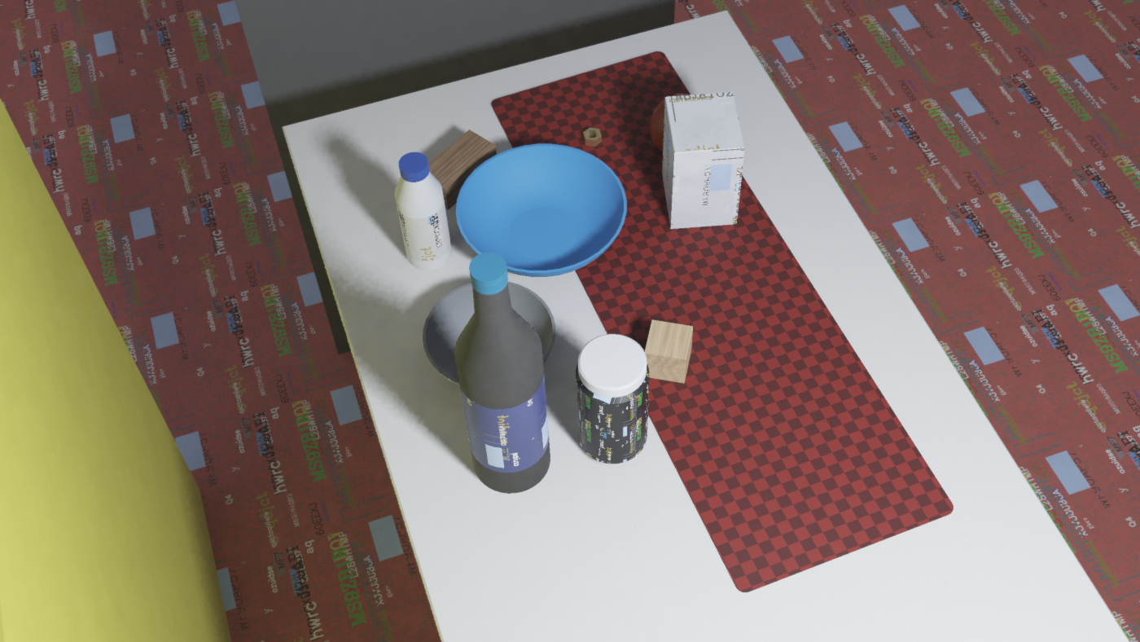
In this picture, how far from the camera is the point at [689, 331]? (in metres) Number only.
1.34
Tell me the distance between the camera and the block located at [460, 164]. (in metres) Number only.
1.50
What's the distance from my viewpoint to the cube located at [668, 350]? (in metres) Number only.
1.33
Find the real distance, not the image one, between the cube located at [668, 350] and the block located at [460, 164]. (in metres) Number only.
0.34
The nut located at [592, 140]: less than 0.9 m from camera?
No
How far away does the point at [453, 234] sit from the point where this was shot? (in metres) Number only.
1.48
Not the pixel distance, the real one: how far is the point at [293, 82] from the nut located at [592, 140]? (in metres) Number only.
0.48
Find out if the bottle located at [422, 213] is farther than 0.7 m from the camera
Yes
